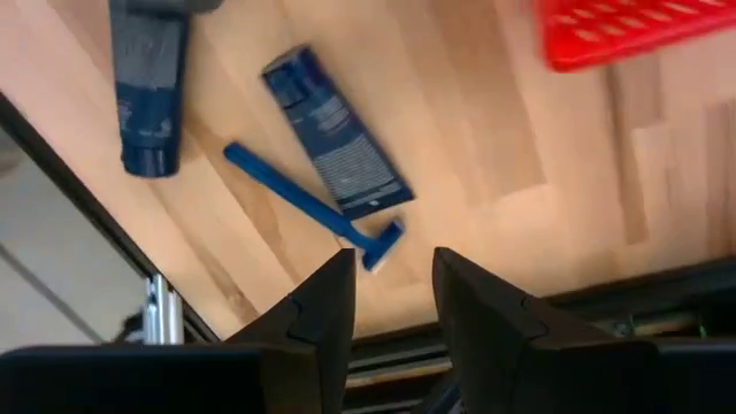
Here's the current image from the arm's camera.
The blue razor seen at <311, 207> sits 12 centimeters from the gripper's fingertips.
